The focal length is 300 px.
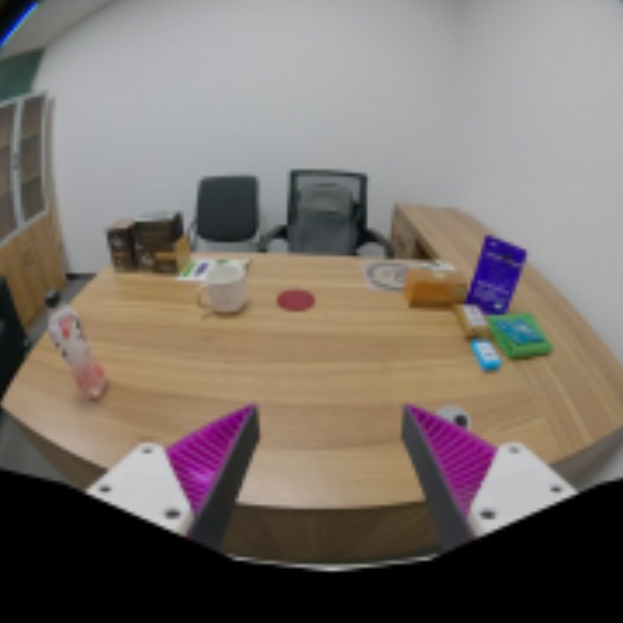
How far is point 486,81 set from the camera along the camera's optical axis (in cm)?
109.3

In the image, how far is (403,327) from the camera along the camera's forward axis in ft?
2.14

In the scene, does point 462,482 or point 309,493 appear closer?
point 462,482

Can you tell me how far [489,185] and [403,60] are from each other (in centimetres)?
97.6

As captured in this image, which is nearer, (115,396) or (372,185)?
(115,396)

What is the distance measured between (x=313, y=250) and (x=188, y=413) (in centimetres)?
113.2

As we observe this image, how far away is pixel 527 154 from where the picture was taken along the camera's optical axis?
946 millimetres

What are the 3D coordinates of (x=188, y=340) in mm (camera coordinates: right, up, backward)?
(-256, -62, -591)

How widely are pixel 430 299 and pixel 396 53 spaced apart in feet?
5.54

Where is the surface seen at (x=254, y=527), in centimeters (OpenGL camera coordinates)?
(-11.1, -39.3, -43.5)

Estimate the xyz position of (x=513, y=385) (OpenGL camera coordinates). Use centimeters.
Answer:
(40.2, -15.6, -49.5)

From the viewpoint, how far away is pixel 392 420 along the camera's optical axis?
452mm

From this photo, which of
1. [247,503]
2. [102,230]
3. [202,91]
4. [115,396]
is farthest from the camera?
[102,230]

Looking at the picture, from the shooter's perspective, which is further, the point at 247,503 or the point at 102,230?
the point at 102,230

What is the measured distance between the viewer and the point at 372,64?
135.5 centimetres

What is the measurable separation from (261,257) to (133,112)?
1.71 m

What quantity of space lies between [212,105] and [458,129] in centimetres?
159.7

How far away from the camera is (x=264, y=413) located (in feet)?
1.51

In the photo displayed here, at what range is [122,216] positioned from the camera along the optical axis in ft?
6.19

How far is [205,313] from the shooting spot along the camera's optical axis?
0.67 meters

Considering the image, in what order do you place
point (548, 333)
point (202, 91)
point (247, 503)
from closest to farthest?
point (247, 503) < point (548, 333) < point (202, 91)

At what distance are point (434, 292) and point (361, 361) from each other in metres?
0.28

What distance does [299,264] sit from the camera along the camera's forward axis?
2.898 feet
